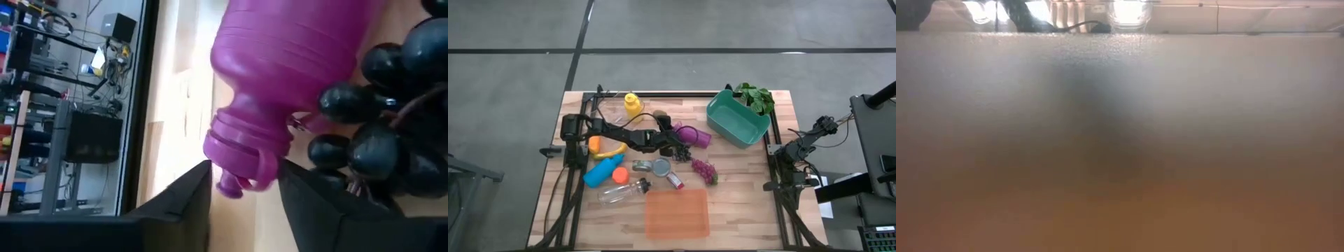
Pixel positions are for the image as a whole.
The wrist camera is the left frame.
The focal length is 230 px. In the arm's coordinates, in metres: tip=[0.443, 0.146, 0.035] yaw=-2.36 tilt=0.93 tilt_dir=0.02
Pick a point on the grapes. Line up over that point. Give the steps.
Grapes: at (382, 133)
Where the gripper would land: (247, 167)
Error right in the picture ≈ 0.055 m
Error up in the picture ≈ 0.010 m
Picture right, in the arm's axes = (cos(yaw), sin(yaw)) = (cos(-2.36), sin(-2.36)) = (-0.710, -0.704)
Picture up, in the arm's axes = (-sin(yaw), cos(yaw)) = (0.704, -0.710)
Move = error right · picture right + error up · picture up = 0.055 · (-0.710, -0.704) + 0.010 · (0.704, -0.710) = (-0.032, -0.046) m
Target = tip + move = (0.443, 0.146) + (-0.032, -0.046) = (0.411, 0.100) m
Length of the move = √((-0.032)² + (-0.046)²) = 0.056 m
Lined up before the move (within 0.02 m)? 0.056 ≥ 0.02, so no
